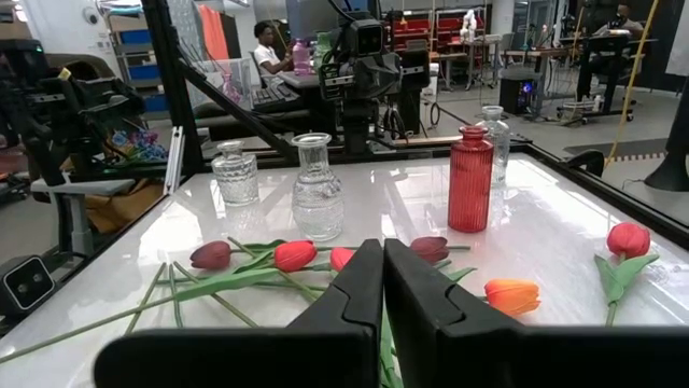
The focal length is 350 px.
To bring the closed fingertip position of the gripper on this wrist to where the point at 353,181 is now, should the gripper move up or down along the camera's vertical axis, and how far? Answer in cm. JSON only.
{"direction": "up", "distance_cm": 4.5}

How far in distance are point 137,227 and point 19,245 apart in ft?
6.389

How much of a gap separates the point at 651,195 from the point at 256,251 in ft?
9.149

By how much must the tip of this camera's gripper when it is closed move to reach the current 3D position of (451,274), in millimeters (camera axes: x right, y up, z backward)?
(96, -63, -253)

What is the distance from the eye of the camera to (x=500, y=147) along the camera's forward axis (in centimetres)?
58.0

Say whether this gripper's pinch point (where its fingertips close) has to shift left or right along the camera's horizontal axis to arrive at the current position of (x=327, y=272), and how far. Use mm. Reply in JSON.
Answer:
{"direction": "left", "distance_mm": 35}

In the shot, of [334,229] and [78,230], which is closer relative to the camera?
[334,229]

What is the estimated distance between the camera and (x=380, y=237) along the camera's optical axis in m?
0.444

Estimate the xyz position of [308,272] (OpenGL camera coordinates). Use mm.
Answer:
(-46, -85, -389)

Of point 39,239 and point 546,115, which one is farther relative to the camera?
point 546,115

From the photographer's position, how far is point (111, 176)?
740mm

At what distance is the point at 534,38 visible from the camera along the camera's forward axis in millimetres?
4410

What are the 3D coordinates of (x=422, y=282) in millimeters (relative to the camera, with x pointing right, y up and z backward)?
(16, -19, -74)

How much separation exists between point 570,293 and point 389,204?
0.266 m

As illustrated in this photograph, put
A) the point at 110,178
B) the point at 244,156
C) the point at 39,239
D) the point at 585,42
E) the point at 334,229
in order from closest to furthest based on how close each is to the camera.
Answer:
the point at 334,229 < the point at 244,156 < the point at 110,178 < the point at 39,239 < the point at 585,42

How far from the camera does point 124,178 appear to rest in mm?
730

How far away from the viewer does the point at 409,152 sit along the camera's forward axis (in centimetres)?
73.4

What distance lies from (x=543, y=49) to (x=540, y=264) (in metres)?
4.933

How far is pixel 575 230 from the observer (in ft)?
1.392

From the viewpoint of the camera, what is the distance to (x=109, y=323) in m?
0.336

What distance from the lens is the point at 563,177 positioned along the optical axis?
0.577m

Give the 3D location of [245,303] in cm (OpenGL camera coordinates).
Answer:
(-10.5, -10.8, -35.0)

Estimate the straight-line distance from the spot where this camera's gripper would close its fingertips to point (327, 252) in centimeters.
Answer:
32.0

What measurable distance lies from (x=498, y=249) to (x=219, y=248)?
1.072 feet

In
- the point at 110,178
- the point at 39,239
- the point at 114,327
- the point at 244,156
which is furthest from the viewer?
the point at 39,239

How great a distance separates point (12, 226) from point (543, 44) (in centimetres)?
547.6

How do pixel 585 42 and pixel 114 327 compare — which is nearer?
pixel 114 327
